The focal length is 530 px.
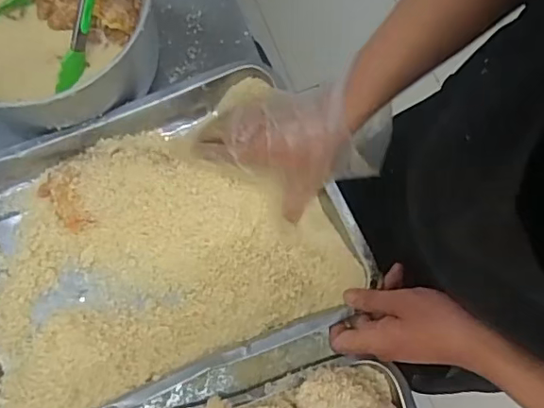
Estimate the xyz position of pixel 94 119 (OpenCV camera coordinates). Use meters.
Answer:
(-0.179, -0.085, 0.529)

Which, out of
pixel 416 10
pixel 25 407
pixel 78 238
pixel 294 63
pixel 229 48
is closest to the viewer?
pixel 416 10

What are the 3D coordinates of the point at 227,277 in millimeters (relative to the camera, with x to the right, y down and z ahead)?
(-45, 73, 529)

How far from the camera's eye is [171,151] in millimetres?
551

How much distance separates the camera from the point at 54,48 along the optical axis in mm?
563

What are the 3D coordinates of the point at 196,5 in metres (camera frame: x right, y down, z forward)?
(-0.089, -0.234, 0.620)

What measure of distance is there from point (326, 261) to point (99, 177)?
24.0cm

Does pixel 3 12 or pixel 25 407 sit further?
pixel 3 12

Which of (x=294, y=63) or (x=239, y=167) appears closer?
(x=239, y=167)

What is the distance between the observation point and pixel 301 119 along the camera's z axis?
1.567 feet

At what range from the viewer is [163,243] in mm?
539

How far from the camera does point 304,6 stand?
5.726 ft

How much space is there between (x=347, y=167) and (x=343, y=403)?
0.654ft

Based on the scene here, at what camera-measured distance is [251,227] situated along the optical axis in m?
0.541

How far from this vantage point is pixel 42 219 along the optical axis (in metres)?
0.534

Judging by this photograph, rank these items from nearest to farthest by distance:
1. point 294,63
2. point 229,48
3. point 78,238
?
point 78,238, point 229,48, point 294,63

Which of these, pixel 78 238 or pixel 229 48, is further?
pixel 229 48

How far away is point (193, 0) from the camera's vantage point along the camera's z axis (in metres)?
0.621

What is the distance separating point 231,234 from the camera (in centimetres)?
54.3

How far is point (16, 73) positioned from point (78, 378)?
325 mm

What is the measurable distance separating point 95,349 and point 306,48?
4.650 ft

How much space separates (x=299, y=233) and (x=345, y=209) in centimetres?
5.5

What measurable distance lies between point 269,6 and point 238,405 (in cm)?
151.0
